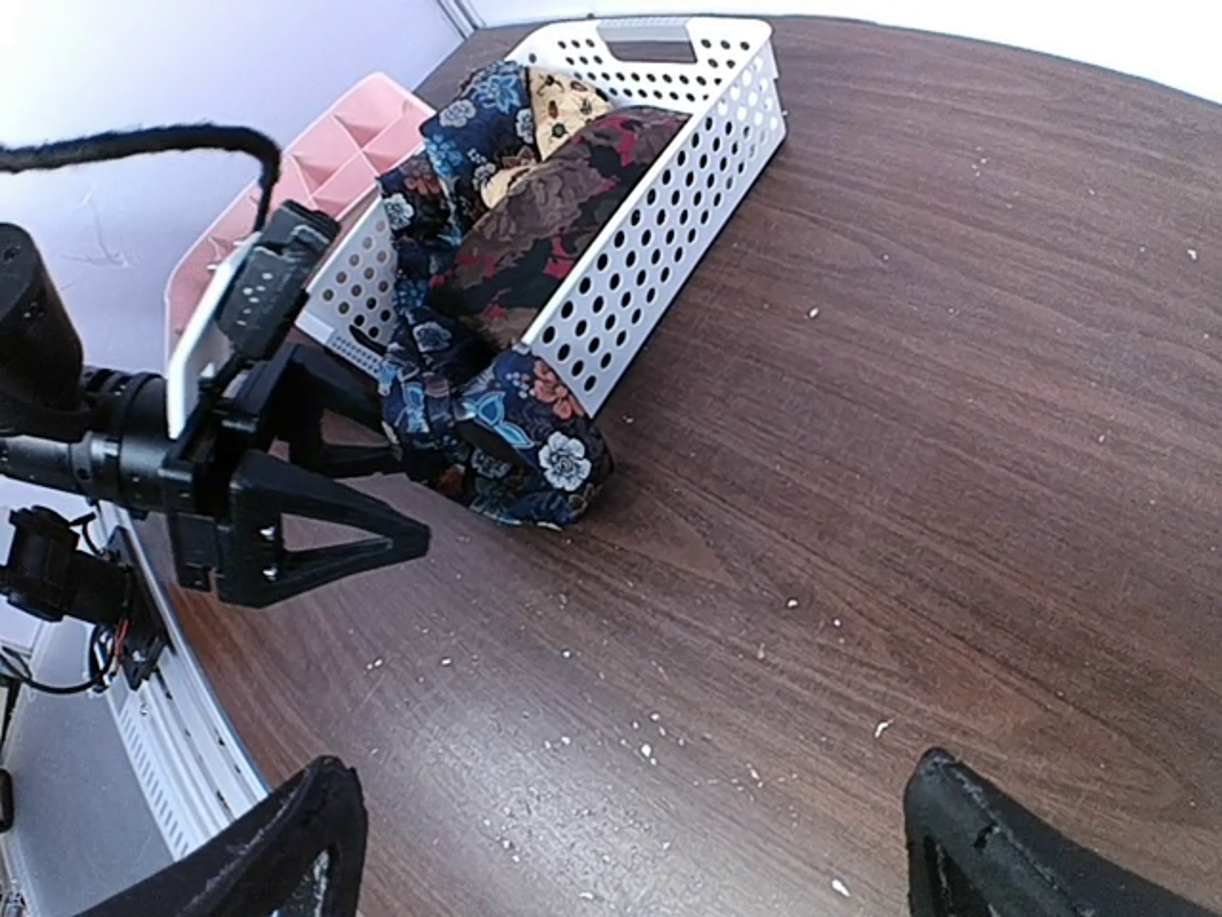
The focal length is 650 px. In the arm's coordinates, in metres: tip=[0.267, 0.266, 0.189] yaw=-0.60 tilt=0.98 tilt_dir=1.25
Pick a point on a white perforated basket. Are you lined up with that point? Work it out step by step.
White perforated basket: at (608, 304)
Spot straight below the gripper: (799, 781)
Gap right in the image: about -0.058 m
Gap up in the image: about 0.222 m
Image right, in the arm's axes = (cos(yaw), sin(yaw)) = (cos(-0.60), sin(-0.60)) = (0.825, -0.565)
Image up, in the arm's axes = (-sin(yaw), cos(yaw)) = (0.565, 0.825)
Move = gap right * image right + gap up * image up = -0.058 * (0.825, -0.565) + 0.222 * (0.565, 0.825) = (0.078, 0.216) m
Goal = tip + move = (0.267, 0.266) + (0.078, 0.216) = (0.345, 0.482) m
Distance to move = sqrt(0.078^2 + 0.216^2) = 0.230 m
Lined up (within 0.02 m)? 0.230 >= 0.02, so no
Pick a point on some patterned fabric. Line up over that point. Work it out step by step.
Patterned fabric: at (520, 253)
Spot straight below the gripper: (799, 781)
Gap right in the image: about -0.090 m
Gap up in the image: about 0.240 m
Image right, in the arm's axes = (cos(yaw), sin(yaw)) = (cos(-0.60), sin(-0.60)) = (0.825, -0.565)
Image up, in the arm's axes = (-sin(yaw), cos(yaw)) = (0.565, 0.825)
Move = gap right * image right + gap up * image up = -0.090 * (0.825, -0.565) + 0.240 * (0.565, 0.825) = (0.061, 0.249) m
Goal = tip + move = (0.267, 0.266) + (0.061, 0.249) = (0.328, 0.515) m
Distance to move = sqrt(0.061^2 + 0.249^2) = 0.256 m
Lined up already (within 0.02 m)? 0.256 >= 0.02, so no
